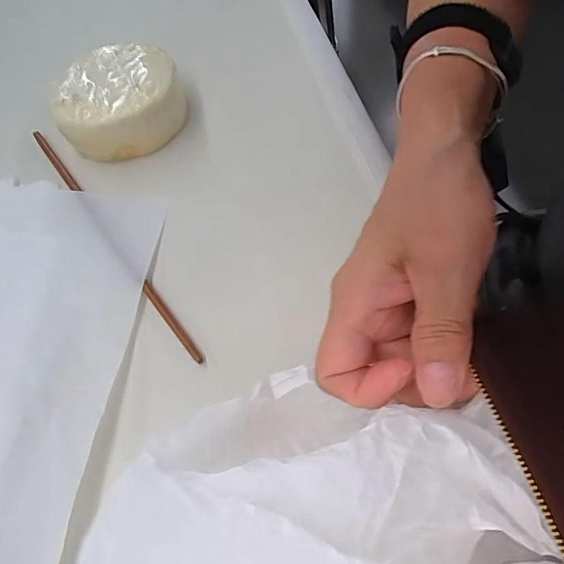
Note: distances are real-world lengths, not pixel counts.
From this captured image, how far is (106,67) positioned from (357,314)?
0.29 metres

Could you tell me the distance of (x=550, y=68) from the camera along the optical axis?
400 mm

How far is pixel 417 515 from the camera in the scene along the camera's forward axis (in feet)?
0.48

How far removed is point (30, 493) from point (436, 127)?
25.2cm

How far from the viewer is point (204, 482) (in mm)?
150

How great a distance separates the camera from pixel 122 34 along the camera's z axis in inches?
34.66

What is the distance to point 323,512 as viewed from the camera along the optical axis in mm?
140

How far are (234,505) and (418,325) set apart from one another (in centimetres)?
9.2

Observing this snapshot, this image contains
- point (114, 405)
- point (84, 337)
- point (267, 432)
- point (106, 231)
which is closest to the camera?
point (267, 432)

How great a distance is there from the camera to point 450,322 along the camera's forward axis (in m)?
0.17

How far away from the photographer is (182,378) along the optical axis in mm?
243

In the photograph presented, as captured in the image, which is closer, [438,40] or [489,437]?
[489,437]

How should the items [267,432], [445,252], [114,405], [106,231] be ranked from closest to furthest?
[445,252], [267,432], [114,405], [106,231]

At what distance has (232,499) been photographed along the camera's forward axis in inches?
5.69

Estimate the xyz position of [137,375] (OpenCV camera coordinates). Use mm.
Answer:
(-79, 51, 249)

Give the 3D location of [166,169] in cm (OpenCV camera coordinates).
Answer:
(-8.4, -8.2, 32.8)

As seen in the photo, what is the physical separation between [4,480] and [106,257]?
0.441 feet

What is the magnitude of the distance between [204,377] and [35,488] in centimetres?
9.3

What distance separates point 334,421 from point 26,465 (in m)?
0.15

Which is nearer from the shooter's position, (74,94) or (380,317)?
(380,317)

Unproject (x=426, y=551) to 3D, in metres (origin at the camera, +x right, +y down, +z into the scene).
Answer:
(0.044, 0.083, 0.139)

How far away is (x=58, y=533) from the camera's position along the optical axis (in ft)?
0.66

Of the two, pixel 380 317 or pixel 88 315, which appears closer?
pixel 380 317
